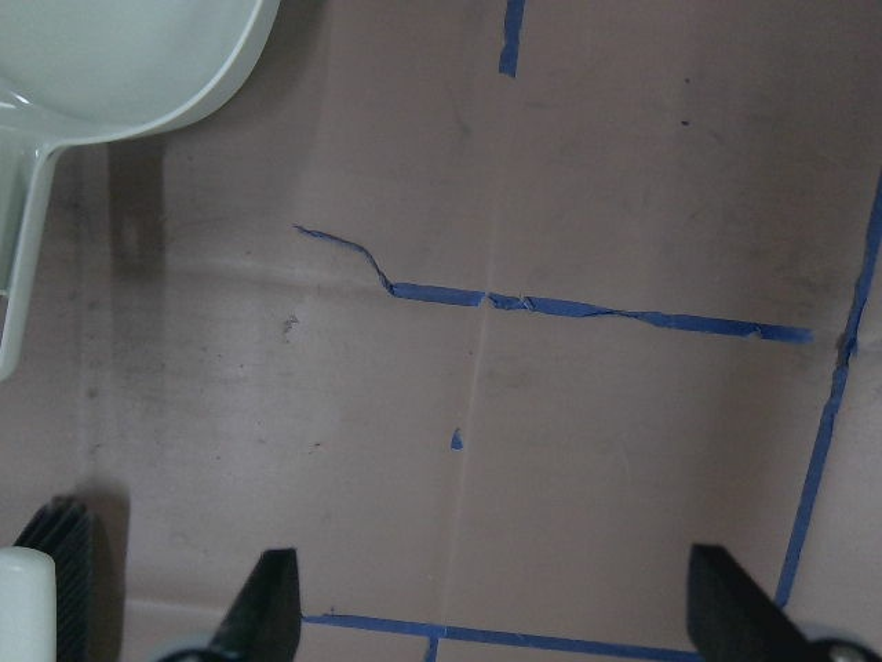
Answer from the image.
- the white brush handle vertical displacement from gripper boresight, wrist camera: down 11 centimeters
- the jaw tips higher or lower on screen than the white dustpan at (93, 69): lower
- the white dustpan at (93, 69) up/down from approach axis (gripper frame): up 19 centimeters
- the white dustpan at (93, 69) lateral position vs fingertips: left 22 centimeters
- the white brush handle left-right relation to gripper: left
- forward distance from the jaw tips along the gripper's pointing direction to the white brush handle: 21 centimeters
